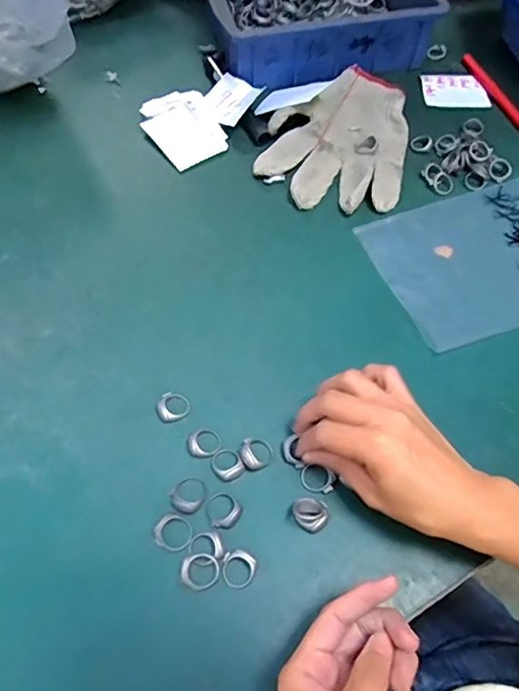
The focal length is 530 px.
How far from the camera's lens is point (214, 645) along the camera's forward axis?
32.0cm

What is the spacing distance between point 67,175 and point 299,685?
1.521ft

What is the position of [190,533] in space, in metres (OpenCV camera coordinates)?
(-0.045, 0.124, 0.348)

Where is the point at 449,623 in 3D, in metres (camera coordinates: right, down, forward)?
(0.172, 0.252, 0.479)

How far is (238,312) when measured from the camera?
17.57 inches

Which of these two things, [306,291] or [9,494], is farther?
[306,291]

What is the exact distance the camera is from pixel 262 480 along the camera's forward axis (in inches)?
14.54

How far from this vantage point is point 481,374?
414mm

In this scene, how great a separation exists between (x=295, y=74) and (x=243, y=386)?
0.376 meters

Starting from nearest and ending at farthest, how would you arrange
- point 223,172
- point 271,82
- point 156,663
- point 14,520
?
1. point 156,663
2. point 14,520
3. point 223,172
4. point 271,82

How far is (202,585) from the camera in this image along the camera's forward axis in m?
0.334

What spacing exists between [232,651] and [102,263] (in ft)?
1.037

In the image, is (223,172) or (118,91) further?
(118,91)

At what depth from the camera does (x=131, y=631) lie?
1.055 feet

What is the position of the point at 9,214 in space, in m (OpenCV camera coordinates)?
(-0.230, -0.120, 0.486)

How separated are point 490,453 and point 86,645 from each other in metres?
0.298

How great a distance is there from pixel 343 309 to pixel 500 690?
0.323 m

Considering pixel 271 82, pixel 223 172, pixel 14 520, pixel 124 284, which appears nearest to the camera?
pixel 14 520

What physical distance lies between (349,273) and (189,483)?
23.0cm

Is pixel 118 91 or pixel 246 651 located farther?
pixel 118 91

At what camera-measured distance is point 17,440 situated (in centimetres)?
38.0

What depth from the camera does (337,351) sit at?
42.6 centimetres

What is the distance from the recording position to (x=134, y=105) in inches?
22.62
